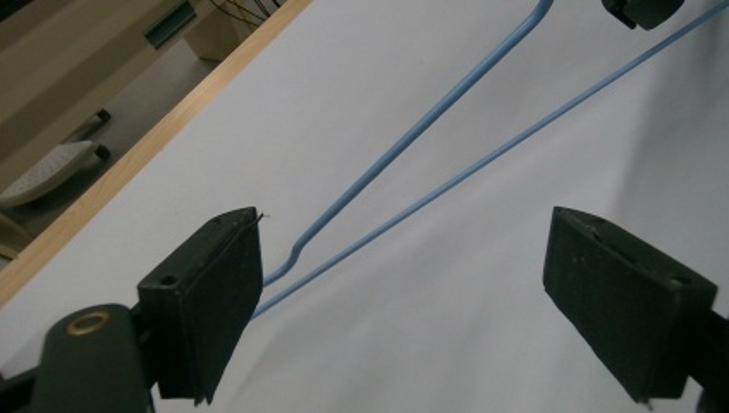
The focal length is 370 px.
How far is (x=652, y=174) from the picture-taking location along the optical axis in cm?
21.9

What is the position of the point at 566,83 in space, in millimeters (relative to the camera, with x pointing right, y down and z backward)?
(152, -93, -280)

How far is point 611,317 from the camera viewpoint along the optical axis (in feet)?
0.248

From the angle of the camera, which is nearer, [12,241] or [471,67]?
[471,67]

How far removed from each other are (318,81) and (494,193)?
22.8cm

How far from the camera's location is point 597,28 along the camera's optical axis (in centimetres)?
30.3

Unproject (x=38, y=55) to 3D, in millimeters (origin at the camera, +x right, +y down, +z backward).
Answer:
(-953, -440, -1082)

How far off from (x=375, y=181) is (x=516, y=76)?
0.474 ft

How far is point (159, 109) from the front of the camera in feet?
5.627

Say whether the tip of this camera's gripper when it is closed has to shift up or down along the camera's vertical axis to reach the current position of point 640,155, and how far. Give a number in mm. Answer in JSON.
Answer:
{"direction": "up", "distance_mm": 39}

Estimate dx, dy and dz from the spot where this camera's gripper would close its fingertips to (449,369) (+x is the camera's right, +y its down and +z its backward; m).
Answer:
(0.034, 0.077, -0.081)

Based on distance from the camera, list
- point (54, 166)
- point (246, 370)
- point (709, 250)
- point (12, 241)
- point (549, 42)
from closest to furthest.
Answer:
point (709, 250) < point (246, 370) < point (549, 42) < point (12, 241) < point (54, 166)

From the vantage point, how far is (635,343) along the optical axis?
0.228ft

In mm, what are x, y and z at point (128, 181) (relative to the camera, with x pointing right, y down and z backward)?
(-269, -28, -421)

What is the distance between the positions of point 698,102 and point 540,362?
0.198 meters

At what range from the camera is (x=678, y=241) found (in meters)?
0.194

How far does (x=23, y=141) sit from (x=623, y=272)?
4.915 feet

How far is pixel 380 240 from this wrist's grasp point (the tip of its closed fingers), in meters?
0.140

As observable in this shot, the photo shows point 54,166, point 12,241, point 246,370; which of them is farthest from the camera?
point 54,166

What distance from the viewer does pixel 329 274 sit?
25.0 centimetres

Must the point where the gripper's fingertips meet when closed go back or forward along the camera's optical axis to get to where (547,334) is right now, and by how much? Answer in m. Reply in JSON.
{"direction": "forward", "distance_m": 0.075}

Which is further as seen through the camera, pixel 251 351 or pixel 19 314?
pixel 19 314

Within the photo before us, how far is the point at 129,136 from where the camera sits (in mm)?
1655

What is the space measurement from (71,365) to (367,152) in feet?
0.866

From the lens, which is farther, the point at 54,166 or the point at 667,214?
the point at 54,166

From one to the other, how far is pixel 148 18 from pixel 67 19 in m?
0.243

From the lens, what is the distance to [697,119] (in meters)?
0.230
